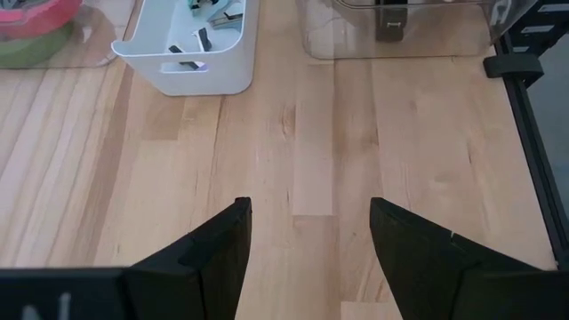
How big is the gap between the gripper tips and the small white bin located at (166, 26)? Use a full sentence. The separation between the fingertips and the small white bin measures 0.382 metres.
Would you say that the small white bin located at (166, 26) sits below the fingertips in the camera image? No.
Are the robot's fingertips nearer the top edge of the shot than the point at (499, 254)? Yes.
